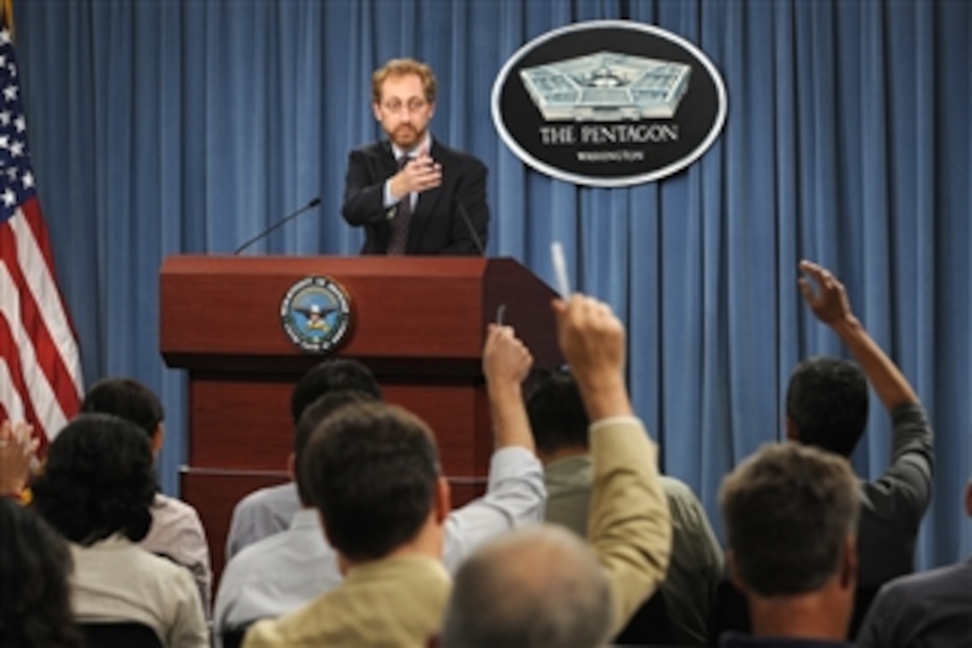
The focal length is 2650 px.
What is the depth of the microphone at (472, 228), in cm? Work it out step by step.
Edges: (458, 201), (484, 254)
True size across the line of sight ≈ 16.7 cm
Size in the image = sqrt((484 - 458)^2 + (254 - 201)^2) = 59 px
Distance = focal length * true size / size in the image = 2650 * 16.7 / 59 = 750.1 cm
